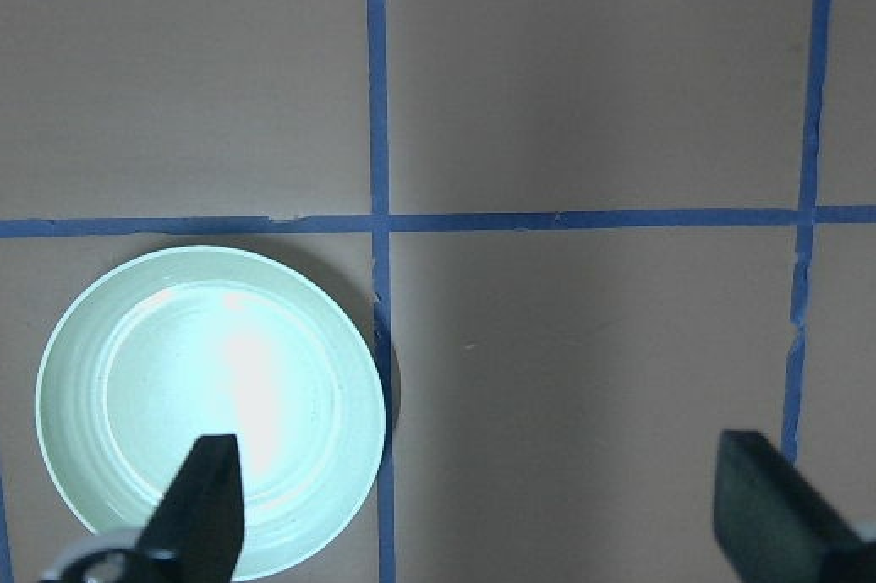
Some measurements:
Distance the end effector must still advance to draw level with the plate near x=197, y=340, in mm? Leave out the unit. 286
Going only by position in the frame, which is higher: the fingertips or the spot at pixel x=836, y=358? The spot at pixel x=836, y=358
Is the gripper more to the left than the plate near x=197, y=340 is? No
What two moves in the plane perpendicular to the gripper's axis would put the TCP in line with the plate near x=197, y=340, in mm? left by 146, down by 67
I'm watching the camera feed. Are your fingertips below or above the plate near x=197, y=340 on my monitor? Below
